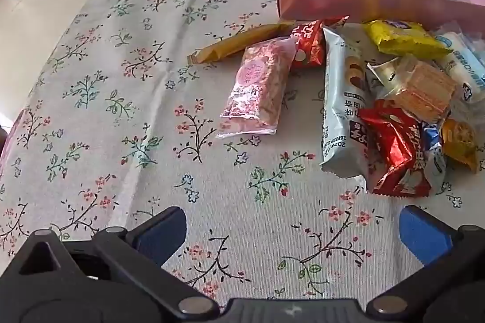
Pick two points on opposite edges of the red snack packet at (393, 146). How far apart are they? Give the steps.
Physical span ≈ 6.7 cm
Endpoints: (387, 106), (402, 196)
Span in the image = √((402 - 387)² + (196 - 106)²) = 91 px
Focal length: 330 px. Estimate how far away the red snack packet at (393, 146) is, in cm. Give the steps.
Distance = focal length · physical span / span in the image = 330 · 6.7 / 91 = 24.3 cm
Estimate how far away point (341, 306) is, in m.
0.060
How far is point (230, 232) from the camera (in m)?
0.222
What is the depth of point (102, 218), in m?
0.226
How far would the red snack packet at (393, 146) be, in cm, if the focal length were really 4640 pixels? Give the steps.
Distance = focal length · physical span / span in the image = 4640 · 6.7 / 91 = 341.6 cm
